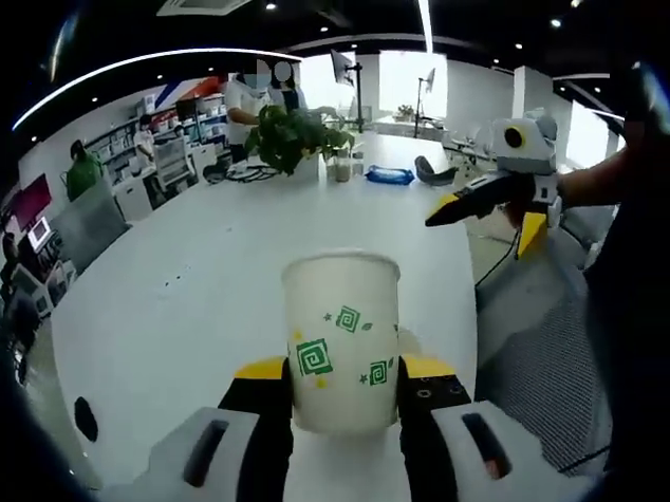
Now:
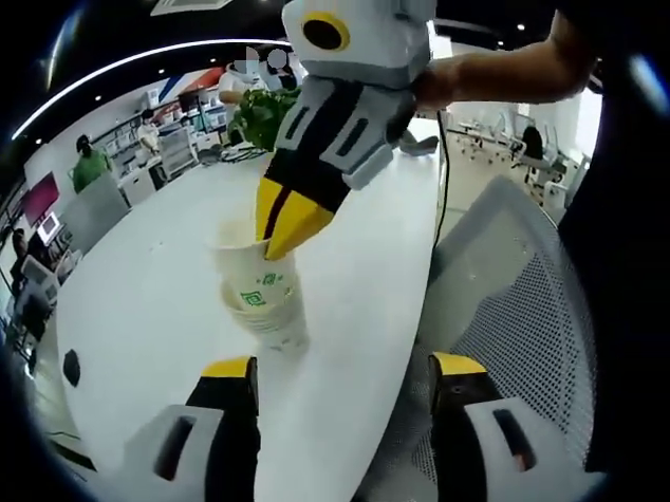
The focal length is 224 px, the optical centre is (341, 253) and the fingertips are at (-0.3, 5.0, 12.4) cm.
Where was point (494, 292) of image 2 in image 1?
[521, 329]
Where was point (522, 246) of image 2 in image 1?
[551, 293]
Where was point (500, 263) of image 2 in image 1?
[531, 305]
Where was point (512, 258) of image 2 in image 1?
[541, 302]
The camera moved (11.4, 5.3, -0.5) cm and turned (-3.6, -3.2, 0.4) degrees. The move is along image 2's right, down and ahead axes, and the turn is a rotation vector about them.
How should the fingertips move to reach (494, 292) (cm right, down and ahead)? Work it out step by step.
Match in image 1: (521, 329)
Lens distortion: too large to triangulate
Depth ≈ 22.4 cm
Right of the camera ≈ 18.5 cm
Down from the camera ≈ 4.7 cm
Offset = (right, down, depth) − fingertips = (18.5, 4.7, 22.4) − (-0.3, 5.0, 12.4) = (18.8, -0.3, 10.0) cm
Between the fingers? no
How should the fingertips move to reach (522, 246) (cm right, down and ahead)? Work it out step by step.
Match in image 1: (551, 293)
Lens distortion: too large to triangulate
Depth ≈ 19.2 cm
Right of the camera ≈ 20.4 cm
Down from the camera ≈ -0.8 cm
Offset = (right, down, depth) − fingertips = (20.4, -0.8, 19.2) − (-0.3, 5.0, 12.4) = (20.7, -5.8, 6.8) cm
Between the fingers? no
